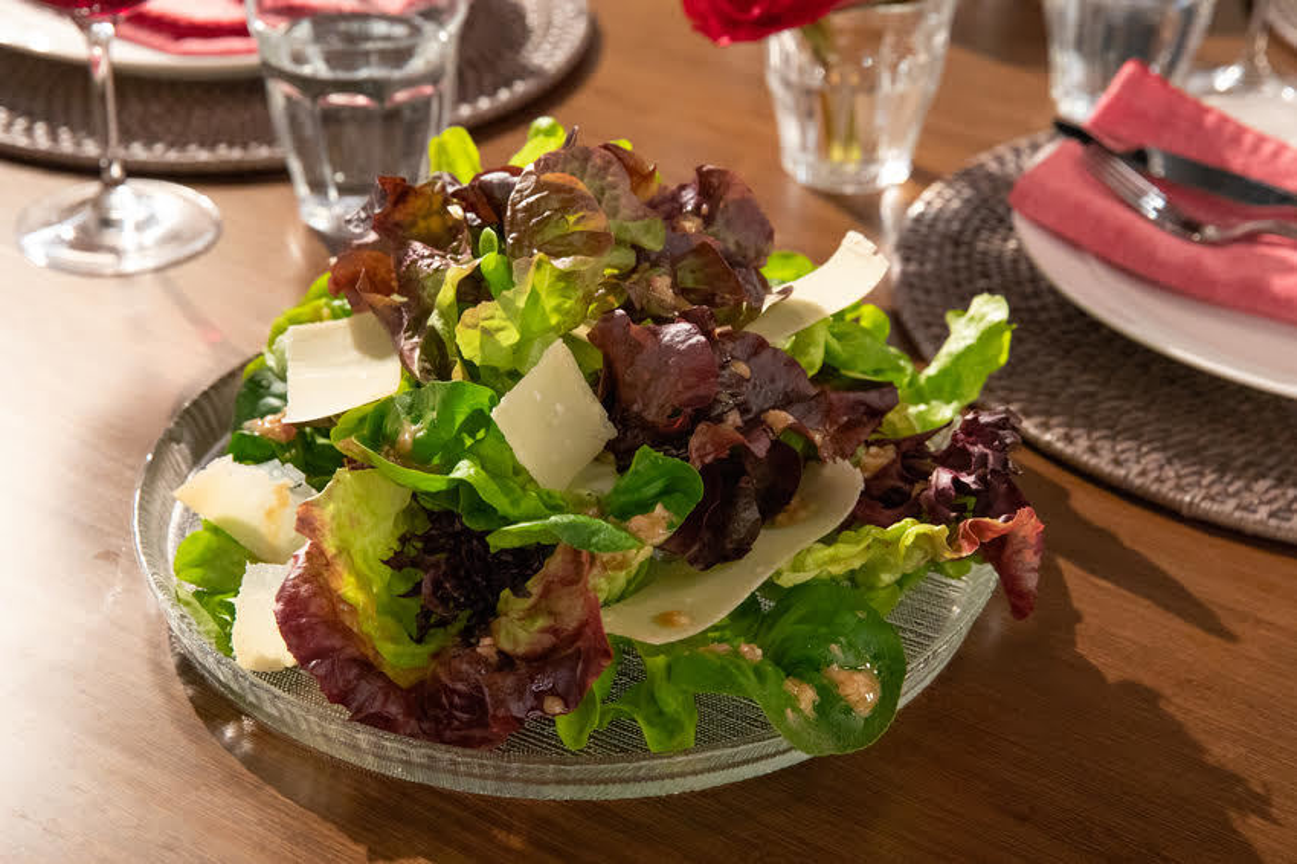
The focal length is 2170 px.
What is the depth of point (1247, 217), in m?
0.910
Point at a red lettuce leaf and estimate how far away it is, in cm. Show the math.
Pixel: (458, 673)
Edge pixels: (293, 655), (611, 658)
Apparent size = sqrt((611 - 293)**2 + (658 - 655)**2) = 318 px
Actual size ~ 8.8 cm
Depth = focal length * actual size / apparent size = 2170 * 8.8 / 318 = 60.1 cm
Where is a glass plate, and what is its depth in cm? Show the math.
Pixel: (536, 742)
Edge pixels: (157, 602), (908, 699)
Apparent size = sqrt((908 - 157)**2 + (699 - 602)**2) = 757 px
Actual size ~ 21.6 cm
Depth = focal length * actual size / apparent size = 2170 * 21.6 / 757 = 61.9 cm
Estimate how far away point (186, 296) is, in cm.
91.2
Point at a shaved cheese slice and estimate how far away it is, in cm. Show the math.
Pixel: (737, 579)
Edge pixels: (618, 634), (862, 478)
Apparent size = sqrt((862 - 618)**2 + (634 - 478)**2) = 290 px
Actual size ~ 8.4 cm
Depth = focal length * actual size / apparent size = 2170 * 8.4 / 290 = 62.9 cm
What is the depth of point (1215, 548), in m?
0.771
